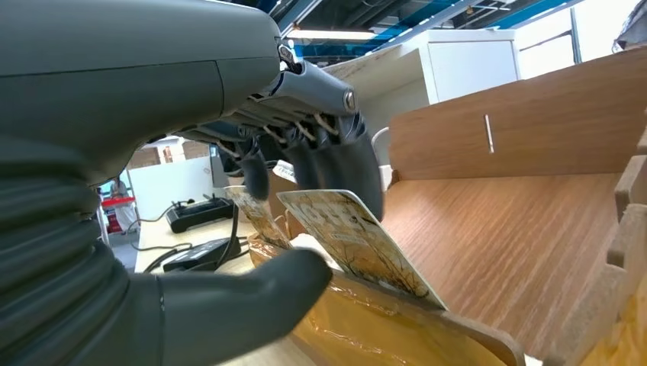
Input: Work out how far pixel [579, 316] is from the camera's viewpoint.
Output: approximately 2.9 inches
